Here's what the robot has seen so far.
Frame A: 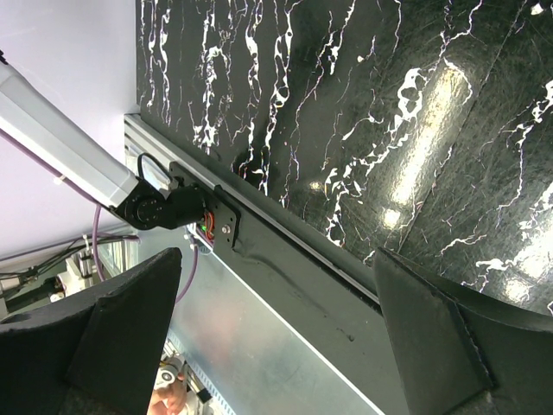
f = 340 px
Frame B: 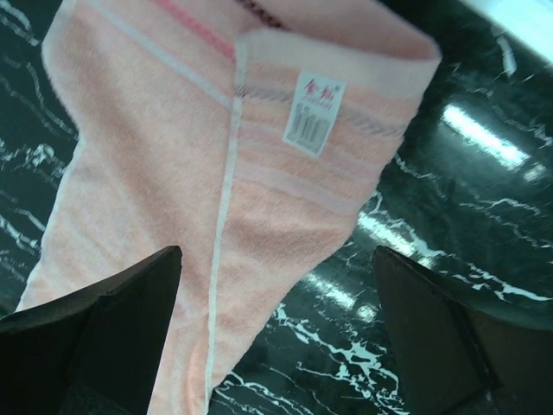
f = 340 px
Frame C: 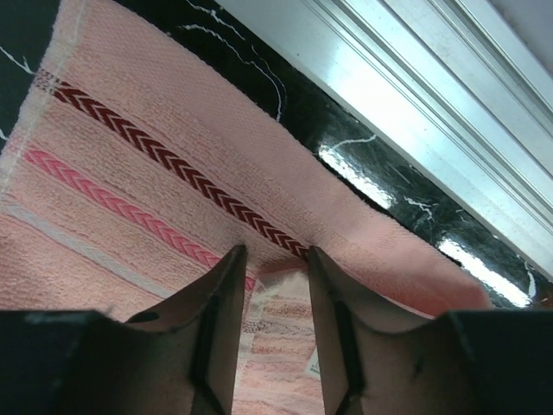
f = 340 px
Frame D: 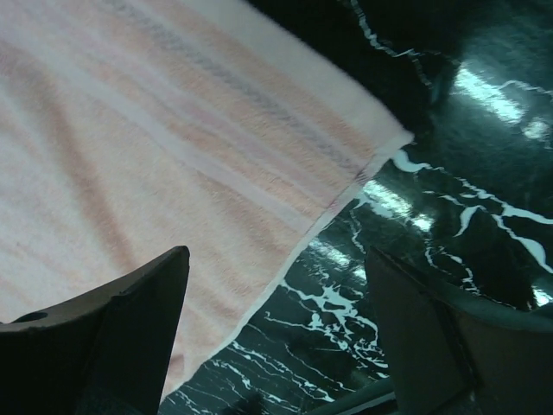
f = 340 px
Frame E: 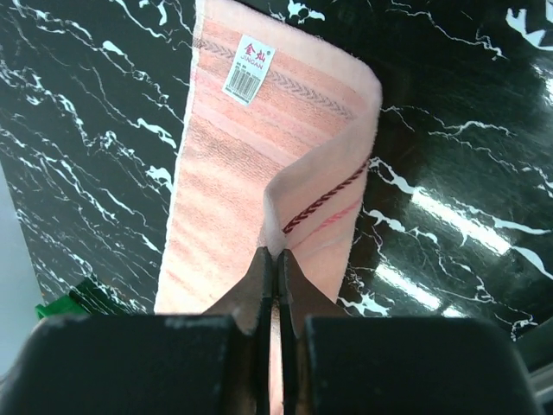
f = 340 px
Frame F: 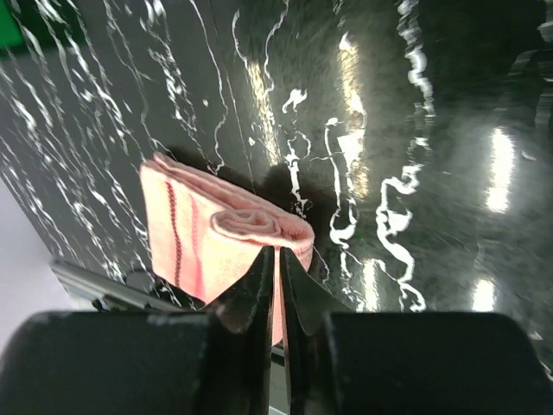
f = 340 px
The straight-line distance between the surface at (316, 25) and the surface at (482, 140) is 4.4 in.
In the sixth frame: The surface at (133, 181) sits 15.2 in from the camera.
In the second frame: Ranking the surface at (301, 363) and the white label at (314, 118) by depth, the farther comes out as the surface at (301, 363).
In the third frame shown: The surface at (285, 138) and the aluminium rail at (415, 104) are 2.0 in apart.
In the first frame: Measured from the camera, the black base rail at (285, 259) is 18.3 in away.
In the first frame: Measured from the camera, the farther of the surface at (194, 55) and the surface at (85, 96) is the surface at (85, 96).
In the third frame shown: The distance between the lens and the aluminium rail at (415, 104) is 5.0 in.
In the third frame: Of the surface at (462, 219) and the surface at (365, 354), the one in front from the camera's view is the surface at (365, 354).
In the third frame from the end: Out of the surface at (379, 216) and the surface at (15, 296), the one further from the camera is the surface at (15, 296).
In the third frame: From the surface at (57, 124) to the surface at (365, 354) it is 5.0 in.
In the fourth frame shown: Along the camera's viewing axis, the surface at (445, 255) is 8.2 in out.
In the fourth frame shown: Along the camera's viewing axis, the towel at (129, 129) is 8.7 in out.
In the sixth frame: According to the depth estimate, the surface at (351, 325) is 1.4 in from the camera.
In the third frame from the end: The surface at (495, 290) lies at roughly 8.4 in from the camera.
